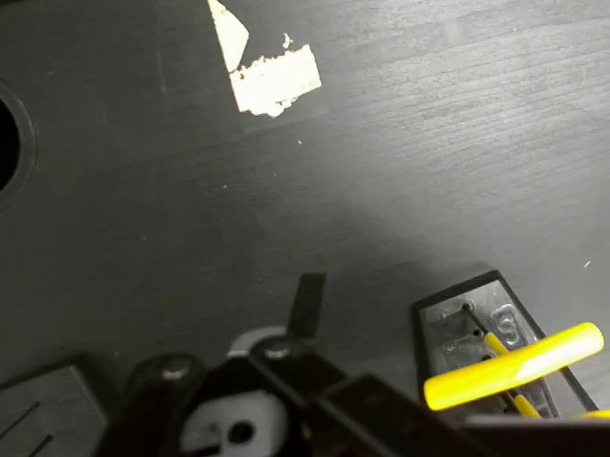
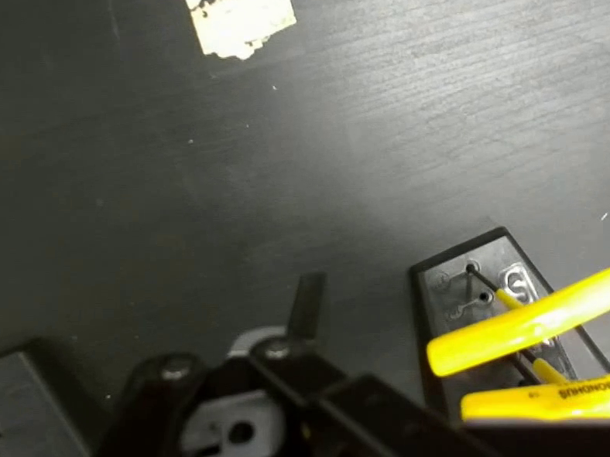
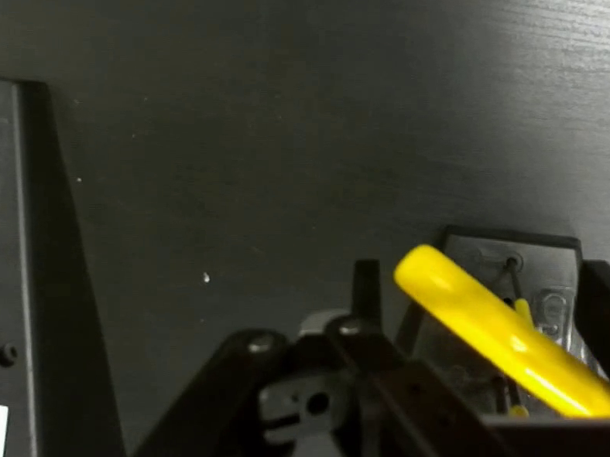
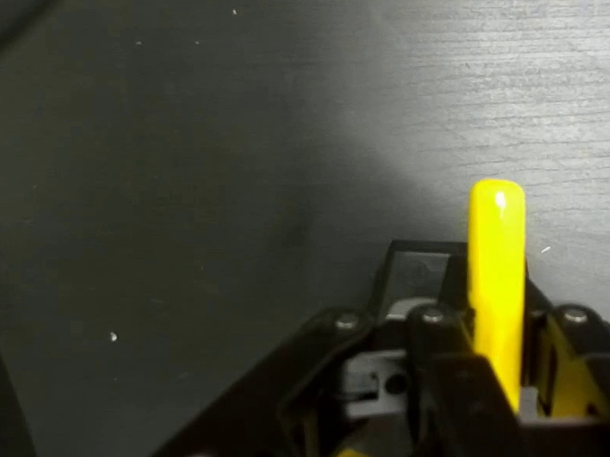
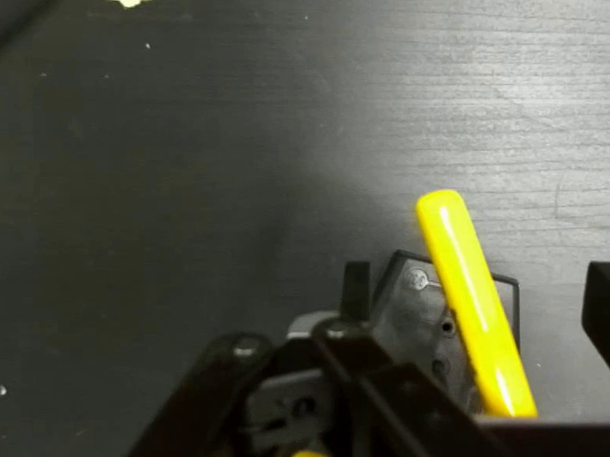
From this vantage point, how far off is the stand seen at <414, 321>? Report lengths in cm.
Approximately 23.5 cm.
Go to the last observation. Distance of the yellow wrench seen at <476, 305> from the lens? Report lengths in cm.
Depth: 14.5 cm.
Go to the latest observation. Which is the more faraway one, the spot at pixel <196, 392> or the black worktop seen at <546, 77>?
The black worktop seen at <546, 77> is further.
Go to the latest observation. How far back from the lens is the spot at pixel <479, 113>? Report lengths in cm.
It's about 25.0 cm away.
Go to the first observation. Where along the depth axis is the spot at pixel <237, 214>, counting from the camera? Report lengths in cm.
Its depth is about 33.9 cm.
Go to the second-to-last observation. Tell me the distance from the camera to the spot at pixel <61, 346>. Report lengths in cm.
The camera is 29.8 cm from the spot at pixel <61, 346>.
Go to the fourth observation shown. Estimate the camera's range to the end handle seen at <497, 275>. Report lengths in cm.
That's 14.3 cm.
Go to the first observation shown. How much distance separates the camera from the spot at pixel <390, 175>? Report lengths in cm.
It's roughly 33.2 cm from the lens.
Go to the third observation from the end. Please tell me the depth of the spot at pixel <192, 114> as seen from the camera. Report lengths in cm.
Estimated at 25.9 cm.
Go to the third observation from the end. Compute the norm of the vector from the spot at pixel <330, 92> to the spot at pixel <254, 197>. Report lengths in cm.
5.7 cm or so.
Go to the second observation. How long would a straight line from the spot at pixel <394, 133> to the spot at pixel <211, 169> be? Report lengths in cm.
Roughly 9.6 cm.
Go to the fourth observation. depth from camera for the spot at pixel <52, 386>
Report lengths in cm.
Roughly 29.9 cm.
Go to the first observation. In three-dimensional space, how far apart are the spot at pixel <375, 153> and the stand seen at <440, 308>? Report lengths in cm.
Best guess: 10.0 cm.
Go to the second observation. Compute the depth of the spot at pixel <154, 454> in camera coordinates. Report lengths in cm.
8.9 cm or so.
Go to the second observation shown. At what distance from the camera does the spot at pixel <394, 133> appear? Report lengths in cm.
Maybe 29.3 cm.
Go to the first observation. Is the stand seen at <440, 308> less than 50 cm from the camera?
Yes.
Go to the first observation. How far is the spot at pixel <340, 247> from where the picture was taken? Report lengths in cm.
33.8 cm.
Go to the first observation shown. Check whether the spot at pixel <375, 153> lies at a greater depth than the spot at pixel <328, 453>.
Yes.
